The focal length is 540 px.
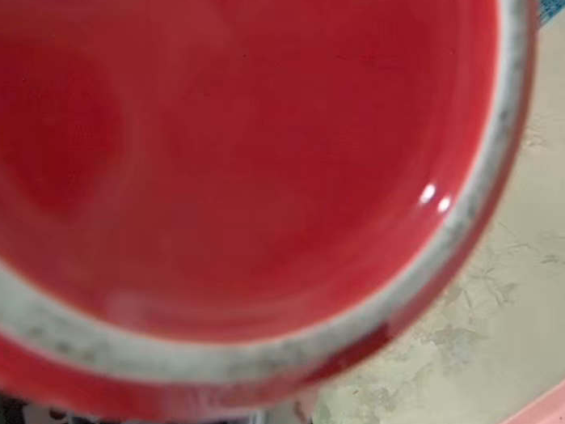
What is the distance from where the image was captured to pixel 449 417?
390mm

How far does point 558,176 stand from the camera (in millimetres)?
437

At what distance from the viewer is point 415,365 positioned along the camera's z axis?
438 mm

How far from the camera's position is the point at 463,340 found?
417mm

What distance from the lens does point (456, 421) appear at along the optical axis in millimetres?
385

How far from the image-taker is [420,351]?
44.2cm

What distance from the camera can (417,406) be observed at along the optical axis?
0.416 meters

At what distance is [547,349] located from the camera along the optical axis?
0.363 m

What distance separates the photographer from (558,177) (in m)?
0.437
